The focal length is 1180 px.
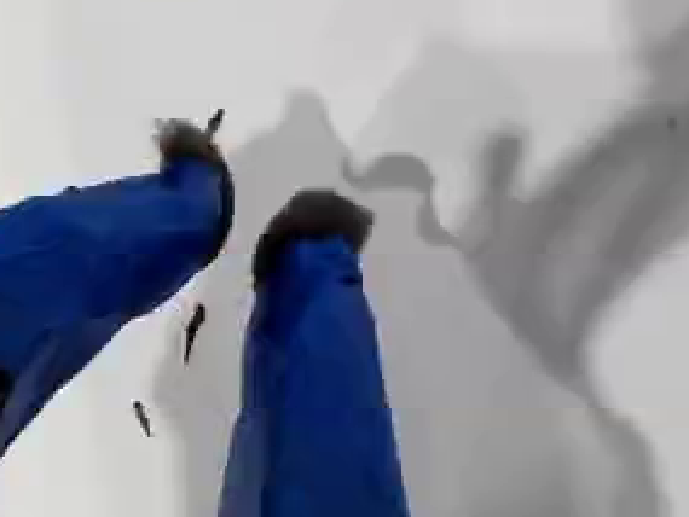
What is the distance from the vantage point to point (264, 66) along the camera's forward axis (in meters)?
0.170

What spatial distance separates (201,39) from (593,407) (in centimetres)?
7.7

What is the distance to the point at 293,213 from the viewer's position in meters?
0.170

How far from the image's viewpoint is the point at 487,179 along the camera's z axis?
0.157 m

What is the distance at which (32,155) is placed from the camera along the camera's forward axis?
0.628 ft

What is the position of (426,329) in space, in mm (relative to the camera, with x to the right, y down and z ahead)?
(11, 10, 165)

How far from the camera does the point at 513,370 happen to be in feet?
0.522

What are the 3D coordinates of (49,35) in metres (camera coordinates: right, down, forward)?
(-0.047, -0.035, 0.188)

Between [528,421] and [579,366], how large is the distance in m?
0.011

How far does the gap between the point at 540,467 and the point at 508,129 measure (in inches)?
1.77

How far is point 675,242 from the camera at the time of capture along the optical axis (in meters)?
0.147

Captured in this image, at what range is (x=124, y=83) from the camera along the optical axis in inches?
7.16

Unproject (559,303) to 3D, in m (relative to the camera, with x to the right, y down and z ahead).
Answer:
(0.028, 0.006, 0.155)

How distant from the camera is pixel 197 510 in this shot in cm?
19.1

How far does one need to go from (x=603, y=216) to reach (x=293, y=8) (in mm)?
52

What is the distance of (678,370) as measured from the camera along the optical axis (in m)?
0.148

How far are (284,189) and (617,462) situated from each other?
5.9 cm

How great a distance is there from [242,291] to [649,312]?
62mm
